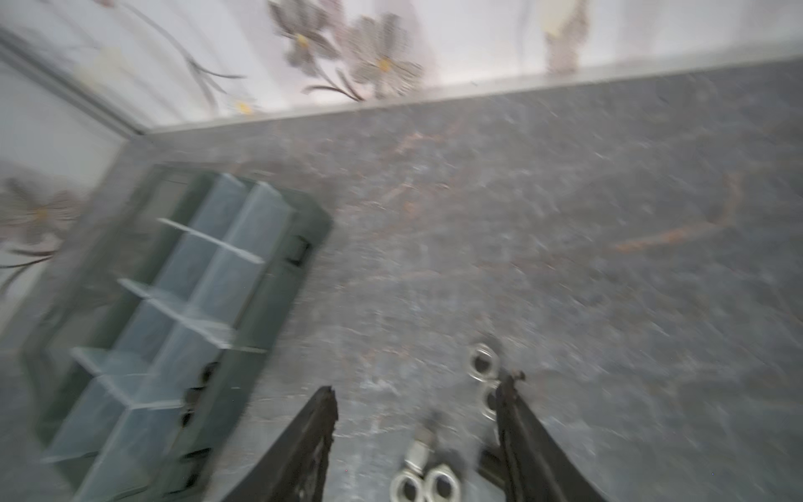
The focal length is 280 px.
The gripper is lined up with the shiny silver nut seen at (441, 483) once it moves 1 inch right and 6 inches down.
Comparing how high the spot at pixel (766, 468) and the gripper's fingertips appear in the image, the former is lower.
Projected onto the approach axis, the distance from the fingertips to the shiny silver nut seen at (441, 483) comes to 2 inches.
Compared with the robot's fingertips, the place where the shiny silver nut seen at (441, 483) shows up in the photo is lower.
